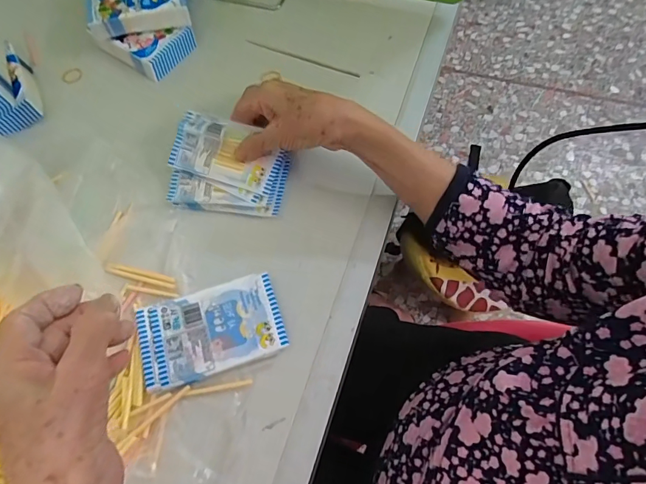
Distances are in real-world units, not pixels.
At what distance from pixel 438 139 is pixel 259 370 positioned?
854 millimetres

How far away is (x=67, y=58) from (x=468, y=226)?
49.2 centimetres

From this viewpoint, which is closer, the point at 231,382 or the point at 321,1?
the point at 231,382

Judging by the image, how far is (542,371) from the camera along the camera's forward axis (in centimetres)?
27.6

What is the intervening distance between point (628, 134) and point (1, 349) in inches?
48.53

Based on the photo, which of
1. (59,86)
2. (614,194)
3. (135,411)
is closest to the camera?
(135,411)

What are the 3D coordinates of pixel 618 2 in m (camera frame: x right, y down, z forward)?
(0.805, -0.651, 1.147)

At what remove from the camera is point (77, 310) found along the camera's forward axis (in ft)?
0.913

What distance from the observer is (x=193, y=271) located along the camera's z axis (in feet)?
1.257

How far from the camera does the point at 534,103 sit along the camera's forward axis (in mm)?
1059

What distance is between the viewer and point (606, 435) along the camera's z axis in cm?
22.0

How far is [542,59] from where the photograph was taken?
3.641 feet

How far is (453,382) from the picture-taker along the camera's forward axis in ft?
1.252

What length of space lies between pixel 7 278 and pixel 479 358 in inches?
16.44

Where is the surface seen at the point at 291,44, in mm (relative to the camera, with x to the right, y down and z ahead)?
(-37, -228, 486)

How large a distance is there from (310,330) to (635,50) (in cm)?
124.5

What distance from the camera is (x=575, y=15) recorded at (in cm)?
114.6

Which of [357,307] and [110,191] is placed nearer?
[357,307]

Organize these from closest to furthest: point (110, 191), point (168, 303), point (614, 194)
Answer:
point (168, 303)
point (110, 191)
point (614, 194)

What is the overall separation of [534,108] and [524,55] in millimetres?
180

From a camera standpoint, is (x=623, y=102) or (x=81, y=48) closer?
(x=81, y=48)

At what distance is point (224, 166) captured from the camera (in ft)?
1.305

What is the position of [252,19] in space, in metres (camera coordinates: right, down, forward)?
(-0.084, -0.266, 0.505)
